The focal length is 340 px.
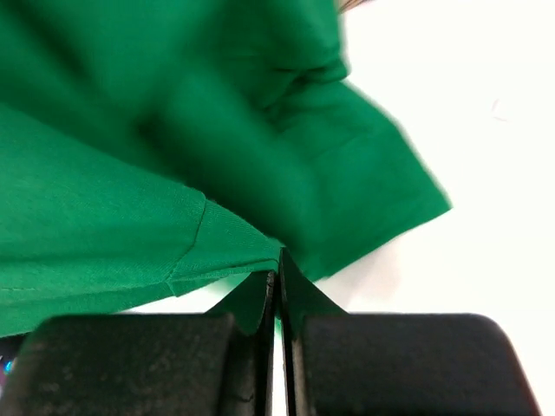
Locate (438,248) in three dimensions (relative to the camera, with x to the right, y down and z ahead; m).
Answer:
(0.133, 0.031, 0.285)

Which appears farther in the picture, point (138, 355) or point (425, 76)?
point (425, 76)

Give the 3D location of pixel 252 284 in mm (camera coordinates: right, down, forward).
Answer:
(-8, 22, 101)

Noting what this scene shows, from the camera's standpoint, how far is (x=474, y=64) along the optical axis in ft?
1.033

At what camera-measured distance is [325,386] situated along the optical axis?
0.098 ft

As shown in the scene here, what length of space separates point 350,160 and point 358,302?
0.122 m

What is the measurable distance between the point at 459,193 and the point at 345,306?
138 millimetres

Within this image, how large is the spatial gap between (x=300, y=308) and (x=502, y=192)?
0.892 ft

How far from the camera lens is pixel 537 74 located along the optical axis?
10.91 inches

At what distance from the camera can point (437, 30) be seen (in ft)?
1.095

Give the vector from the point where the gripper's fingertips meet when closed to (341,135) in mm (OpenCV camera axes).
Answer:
(48, -78, 114)

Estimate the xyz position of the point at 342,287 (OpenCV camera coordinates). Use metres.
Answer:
(0.055, 0.067, 0.299)

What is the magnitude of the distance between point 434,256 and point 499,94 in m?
0.147

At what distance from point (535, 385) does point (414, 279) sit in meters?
0.108

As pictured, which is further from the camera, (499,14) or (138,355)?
(499,14)

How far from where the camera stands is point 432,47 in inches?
13.03

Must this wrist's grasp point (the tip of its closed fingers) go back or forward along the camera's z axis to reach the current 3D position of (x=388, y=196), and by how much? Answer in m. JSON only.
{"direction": "forward", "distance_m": 0.125}

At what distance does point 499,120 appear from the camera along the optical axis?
29.7cm

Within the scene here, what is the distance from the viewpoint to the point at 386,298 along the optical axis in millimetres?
287

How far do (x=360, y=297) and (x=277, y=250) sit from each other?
0.180 meters

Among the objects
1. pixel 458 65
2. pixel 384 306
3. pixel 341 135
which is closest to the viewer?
pixel 341 135

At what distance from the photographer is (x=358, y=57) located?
351mm

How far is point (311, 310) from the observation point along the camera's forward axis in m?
0.082

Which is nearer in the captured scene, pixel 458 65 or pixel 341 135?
pixel 341 135

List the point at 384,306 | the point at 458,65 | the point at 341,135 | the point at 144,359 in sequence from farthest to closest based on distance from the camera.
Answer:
the point at 458,65 > the point at 384,306 > the point at 341,135 > the point at 144,359

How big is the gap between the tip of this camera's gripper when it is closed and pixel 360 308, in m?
0.170

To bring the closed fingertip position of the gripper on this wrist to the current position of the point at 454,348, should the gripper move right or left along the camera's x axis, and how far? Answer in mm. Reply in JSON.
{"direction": "right", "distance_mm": 18}
